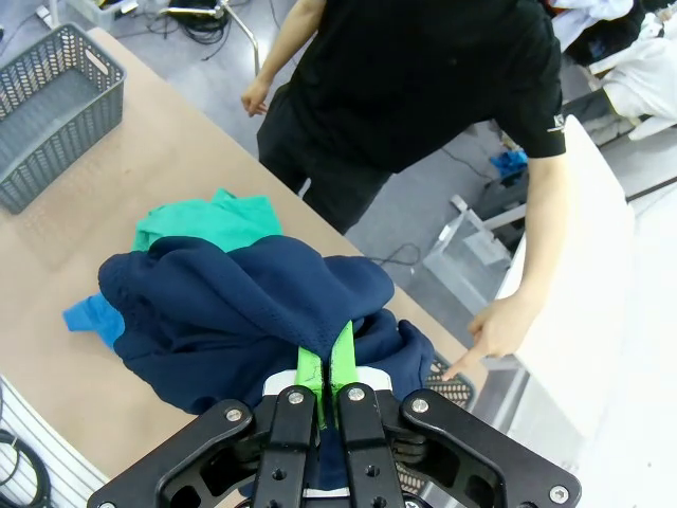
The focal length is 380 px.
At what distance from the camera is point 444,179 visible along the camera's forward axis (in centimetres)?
215.7

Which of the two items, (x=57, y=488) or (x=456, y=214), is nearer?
(x=57, y=488)

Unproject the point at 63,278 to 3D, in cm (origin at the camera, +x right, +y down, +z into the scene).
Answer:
(-43.8, 2.3, 50.9)

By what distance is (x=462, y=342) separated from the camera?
1913mm

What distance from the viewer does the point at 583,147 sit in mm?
1345

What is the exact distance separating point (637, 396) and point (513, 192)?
1269 millimetres

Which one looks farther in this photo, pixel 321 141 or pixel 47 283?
pixel 321 141

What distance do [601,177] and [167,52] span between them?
2.140 m

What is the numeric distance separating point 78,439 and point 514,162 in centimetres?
269.3

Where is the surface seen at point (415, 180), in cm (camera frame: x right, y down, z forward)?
(42.3, -45.9, 205.7)

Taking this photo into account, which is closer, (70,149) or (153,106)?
(70,149)

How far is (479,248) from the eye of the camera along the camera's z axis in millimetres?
2071

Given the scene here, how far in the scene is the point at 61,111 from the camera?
55.6 cm

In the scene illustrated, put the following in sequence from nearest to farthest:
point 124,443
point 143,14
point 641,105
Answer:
point 124,443, point 143,14, point 641,105

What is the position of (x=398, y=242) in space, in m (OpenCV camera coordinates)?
(0.298, -0.106, 1.895)

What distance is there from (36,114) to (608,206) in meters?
1.864

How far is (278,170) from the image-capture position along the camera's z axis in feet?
3.123

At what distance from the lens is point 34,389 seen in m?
0.443

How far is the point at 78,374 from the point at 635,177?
3.272 metres

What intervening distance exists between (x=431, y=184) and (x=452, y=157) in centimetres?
31.3

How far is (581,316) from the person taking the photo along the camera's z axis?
1024mm

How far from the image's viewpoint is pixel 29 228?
0.496 m

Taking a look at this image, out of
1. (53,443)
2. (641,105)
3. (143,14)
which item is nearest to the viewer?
(53,443)
